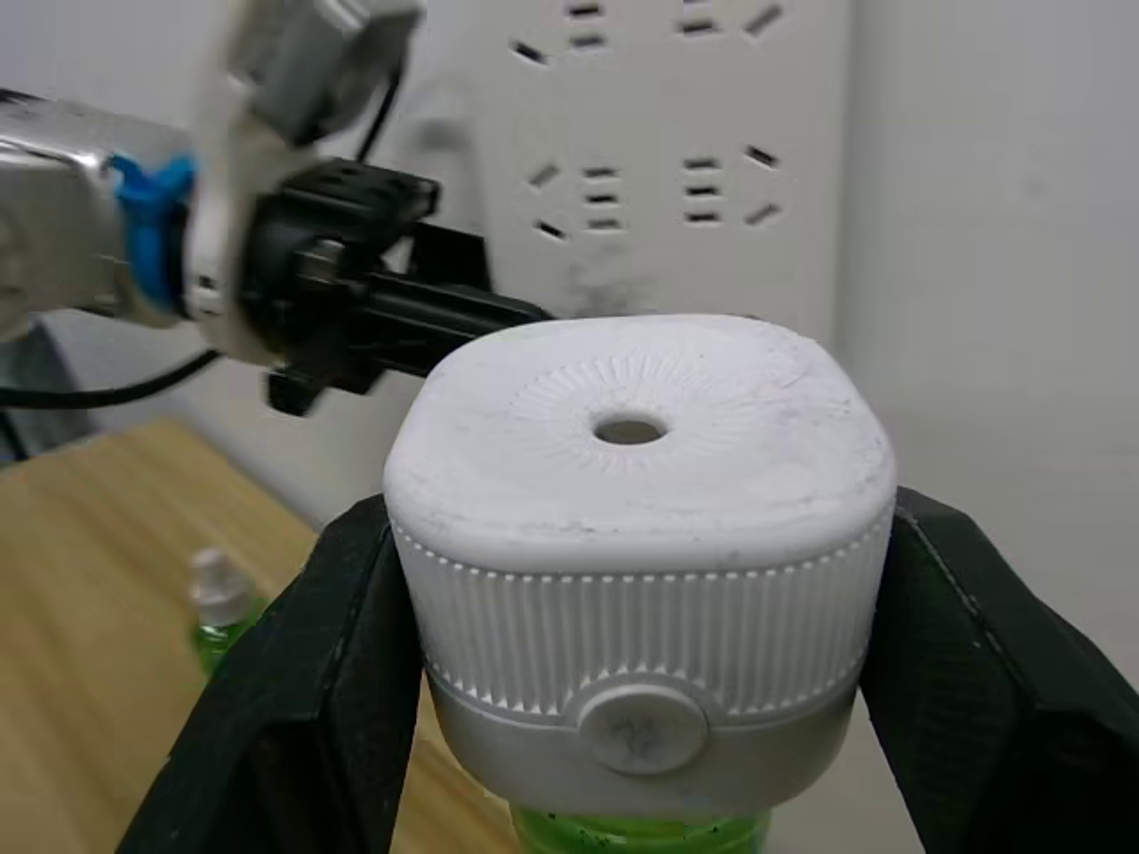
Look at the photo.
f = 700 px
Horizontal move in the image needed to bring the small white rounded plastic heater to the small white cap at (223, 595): left.
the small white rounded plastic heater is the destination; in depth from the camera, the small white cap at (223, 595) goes closer
